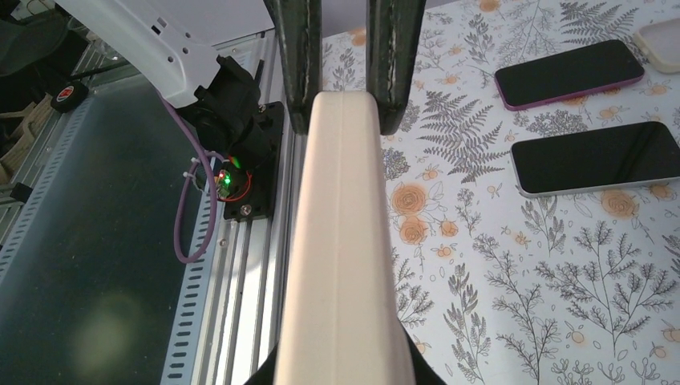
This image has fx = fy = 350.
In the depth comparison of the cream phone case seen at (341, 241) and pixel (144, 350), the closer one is the cream phone case seen at (341, 241).
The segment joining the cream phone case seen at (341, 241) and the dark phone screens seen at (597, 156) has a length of 414 millimetres.
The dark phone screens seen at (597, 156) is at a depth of 355 millimetres.
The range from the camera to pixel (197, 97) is 350 millimetres.
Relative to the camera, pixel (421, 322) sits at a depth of 334 millimetres.
